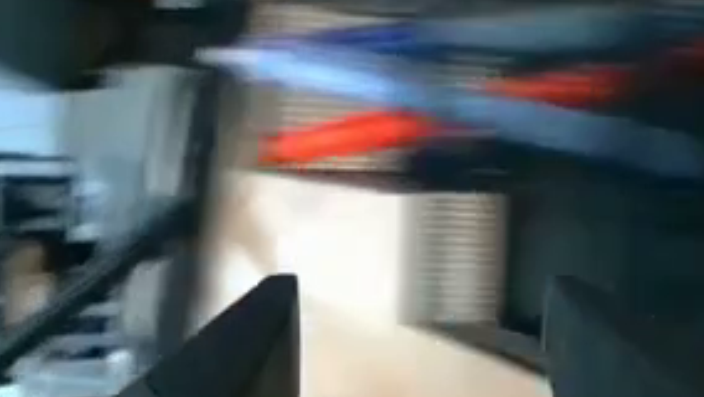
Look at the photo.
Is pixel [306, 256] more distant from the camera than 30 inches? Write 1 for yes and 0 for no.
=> 0
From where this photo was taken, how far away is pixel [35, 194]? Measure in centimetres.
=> Approximately 493.7 centimetres.
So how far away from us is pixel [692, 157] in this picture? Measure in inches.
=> Its depth is about 8.5 inches.
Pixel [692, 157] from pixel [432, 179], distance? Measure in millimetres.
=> Just about 70 millimetres.
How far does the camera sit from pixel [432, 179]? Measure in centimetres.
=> The depth is 22.4 centimetres.
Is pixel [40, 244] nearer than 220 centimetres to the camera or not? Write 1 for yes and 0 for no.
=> 0
